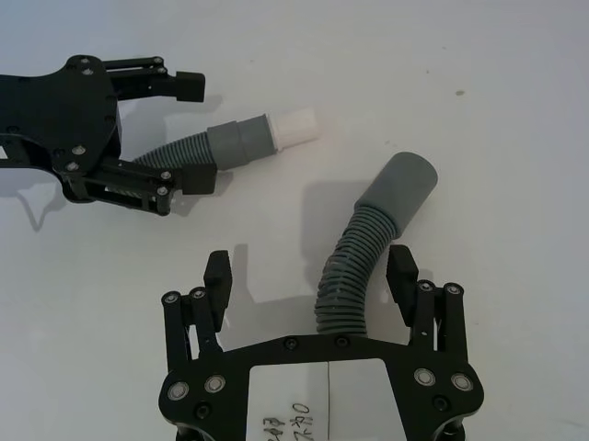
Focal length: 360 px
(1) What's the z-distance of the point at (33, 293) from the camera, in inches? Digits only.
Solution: 8.0
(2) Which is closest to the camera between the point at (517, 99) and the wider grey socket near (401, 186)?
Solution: wider grey socket near (401, 186)
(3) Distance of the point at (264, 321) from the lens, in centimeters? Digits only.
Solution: 17.3
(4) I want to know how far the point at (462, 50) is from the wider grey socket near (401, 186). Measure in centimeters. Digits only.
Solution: 12.2
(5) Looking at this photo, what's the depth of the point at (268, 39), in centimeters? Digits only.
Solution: 26.6
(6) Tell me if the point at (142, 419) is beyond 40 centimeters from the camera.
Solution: No.
